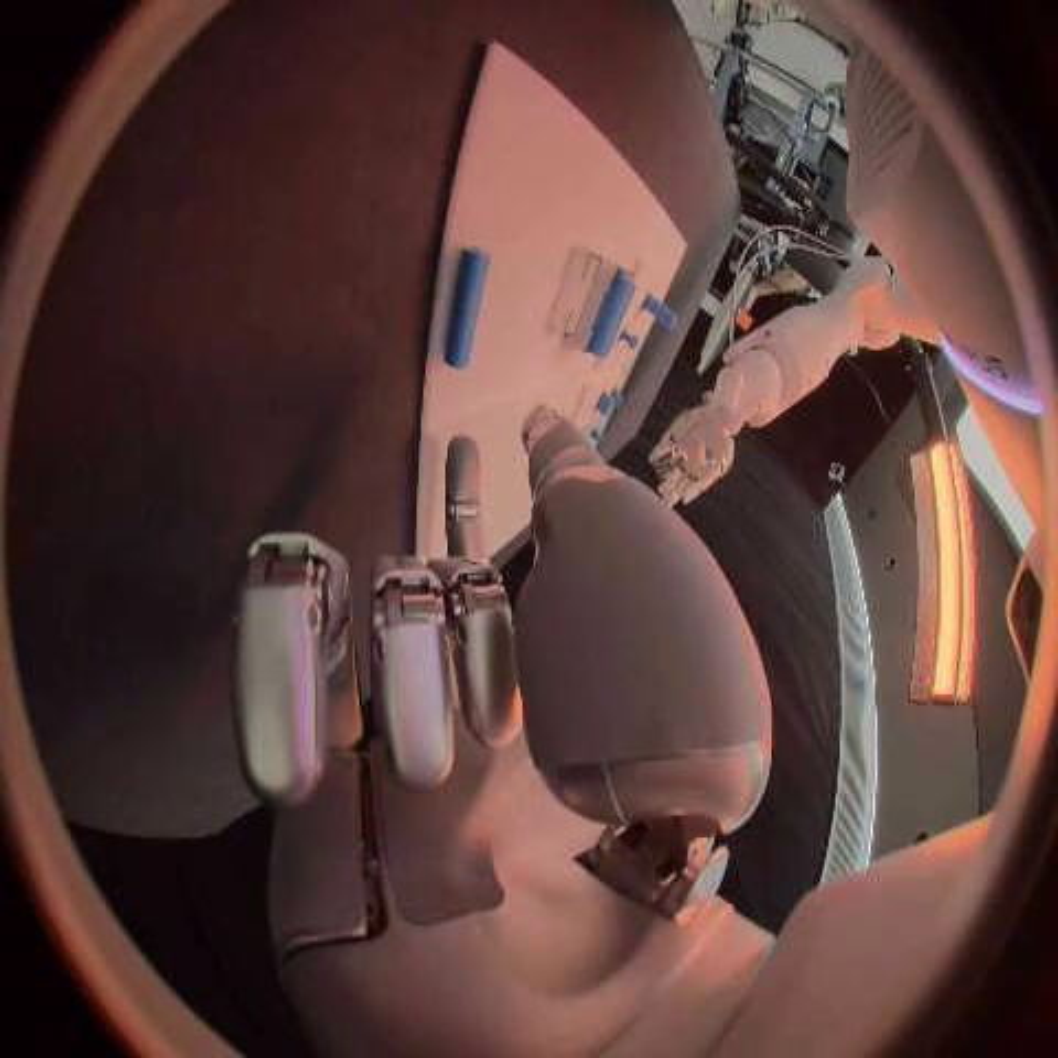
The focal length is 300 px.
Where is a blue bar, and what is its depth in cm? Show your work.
Pixel: (466, 305)
Edges: (454, 366), (476, 249)
Size in the image = sqrt((476 - 454)**2 + (366 - 249)**2) = 119 px
Real size ~ 4.8 cm
Depth = focal length * real size / size in the image = 300 * 4.8 / 119 = 12.1 cm
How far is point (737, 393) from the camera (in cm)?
35.1
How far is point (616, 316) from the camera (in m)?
0.22
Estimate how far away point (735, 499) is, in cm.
150.3
